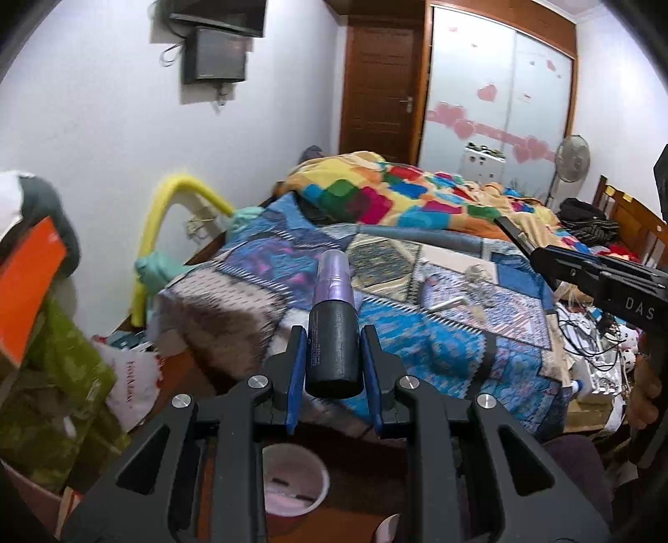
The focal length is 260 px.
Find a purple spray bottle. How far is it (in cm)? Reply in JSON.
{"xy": [334, 322], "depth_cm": 11.4}
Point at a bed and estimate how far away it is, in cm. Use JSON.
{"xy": [459, 343], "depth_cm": 41.1}
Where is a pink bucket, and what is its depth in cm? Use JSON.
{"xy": [292, 480], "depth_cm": 51.9}
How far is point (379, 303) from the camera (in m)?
0.488
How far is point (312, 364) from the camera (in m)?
0.103
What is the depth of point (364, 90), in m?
2.419
